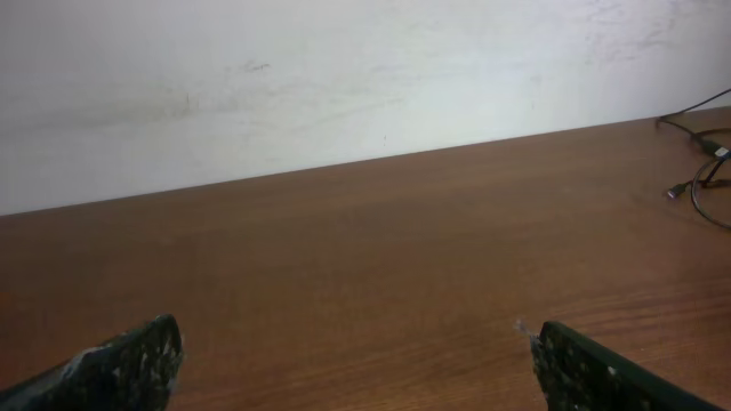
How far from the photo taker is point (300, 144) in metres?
0.605

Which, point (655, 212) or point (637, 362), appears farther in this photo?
point (655, 212)

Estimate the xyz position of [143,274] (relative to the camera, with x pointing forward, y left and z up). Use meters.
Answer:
(0.410, 0.248, -0.076)

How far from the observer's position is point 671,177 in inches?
19.22

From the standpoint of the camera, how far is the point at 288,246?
0.433 meters

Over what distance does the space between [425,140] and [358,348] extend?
42.1 centimetres

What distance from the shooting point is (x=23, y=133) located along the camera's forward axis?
0.529 metres

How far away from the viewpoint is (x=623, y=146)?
0.586m

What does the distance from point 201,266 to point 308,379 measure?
0.676 feet

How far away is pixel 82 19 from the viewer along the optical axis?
475 mm

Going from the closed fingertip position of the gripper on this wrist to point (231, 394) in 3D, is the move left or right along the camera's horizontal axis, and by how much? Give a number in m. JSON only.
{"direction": "left", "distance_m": 0.099}

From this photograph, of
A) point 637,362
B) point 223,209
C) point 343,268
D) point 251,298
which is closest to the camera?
point 637,362

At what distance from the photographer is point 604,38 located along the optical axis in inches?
23.57

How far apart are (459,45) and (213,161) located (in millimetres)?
429

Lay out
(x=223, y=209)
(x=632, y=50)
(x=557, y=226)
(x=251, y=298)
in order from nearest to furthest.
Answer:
(x=251, y=298)
(x=557, y=226)
(x=223, y=209)
(x=632, y=50)

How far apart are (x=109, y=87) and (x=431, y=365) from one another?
1.826ft

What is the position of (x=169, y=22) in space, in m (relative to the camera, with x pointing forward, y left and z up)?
(0.491, 0.263, 0.246)

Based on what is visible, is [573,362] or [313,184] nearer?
[573,362]

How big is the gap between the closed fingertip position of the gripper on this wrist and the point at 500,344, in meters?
0.235

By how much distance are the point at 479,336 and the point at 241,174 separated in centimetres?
46.1

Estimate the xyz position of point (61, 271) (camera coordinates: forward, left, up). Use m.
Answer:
(0.431, 0.359, -0.076)

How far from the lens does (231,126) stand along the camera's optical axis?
0.573 metres

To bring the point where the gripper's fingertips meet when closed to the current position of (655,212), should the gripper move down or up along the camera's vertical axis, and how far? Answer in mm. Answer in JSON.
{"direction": "up", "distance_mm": 26}

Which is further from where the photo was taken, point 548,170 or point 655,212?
point 548,170

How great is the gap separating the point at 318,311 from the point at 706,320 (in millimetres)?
317

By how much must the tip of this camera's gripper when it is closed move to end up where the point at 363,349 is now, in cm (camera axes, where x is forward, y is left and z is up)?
(20.3, 0.1, -8.2)

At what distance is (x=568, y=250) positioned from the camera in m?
0.381
